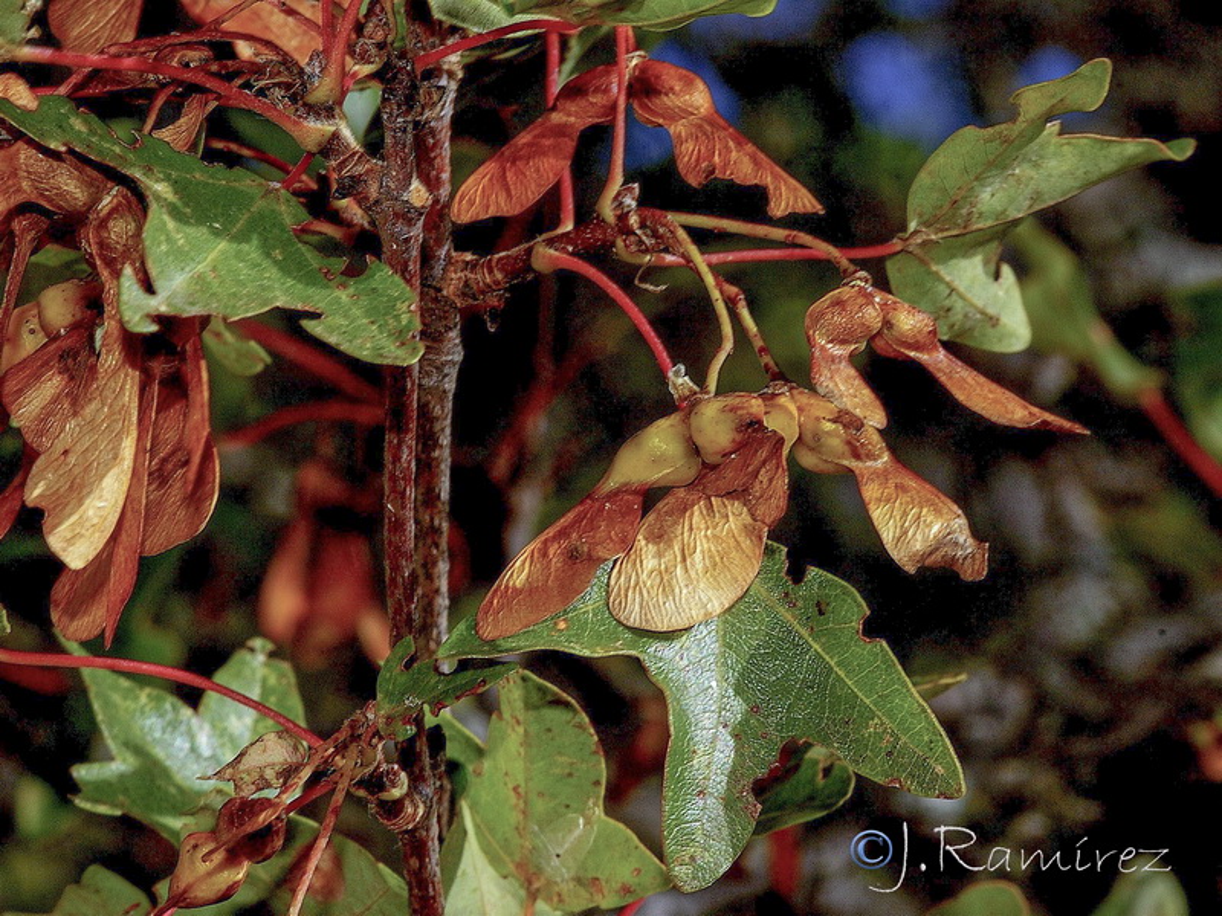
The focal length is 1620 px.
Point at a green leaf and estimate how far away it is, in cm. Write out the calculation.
Position in the image: (758, 701)
Opposite edges: (442, 651), (946, 738)
Apparent span = sqrt((946 - 442)^2 + (738 - 651)^2) = 511 px
Physical span ≈ 4.2 cm
Depth = focal length * physical span / apparent span = 1620 * 4.2 / 511 = 13.3 cm
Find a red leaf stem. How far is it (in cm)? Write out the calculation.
Position in the image: (155, 69)
Opposite edges: (5, 51), (301, 124)
Apparent span = sqrt((301 - 5)^2 + (124 - 51)^2) = 305 px
Physical span ≈ 2.3 cm
Depth = focal length * physical span / apparent span = 1620 * 2.3 / 305 = 12.2 cm
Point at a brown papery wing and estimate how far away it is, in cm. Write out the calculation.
Position in the image: (112, 564)
Opposite edges: (78, 640), (155, 393)
Apparent span = sqrt((155 - 78)^2 + (640 - 393)^2) = 259 px
Physical span ≈ 2.0 cm
Depth = focal length * physical span / apparent span = 1620 * 2.0 / 259 = 12.5 cm
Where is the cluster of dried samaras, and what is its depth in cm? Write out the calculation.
Position in the image: (756, 481)
Opposite edges: (477, 619), (981, 376)
Apparent span = sqrt((981 - 477)^2 + (619 - 376)^2) = 560 px
Physical span ≈ 4.3 cm
Depth = focal length * physical span / apparent span = 1620 * 4.3 / 560 = 12.4 cm
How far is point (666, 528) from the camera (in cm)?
12.5
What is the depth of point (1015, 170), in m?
0.14
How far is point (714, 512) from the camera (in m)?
0.12
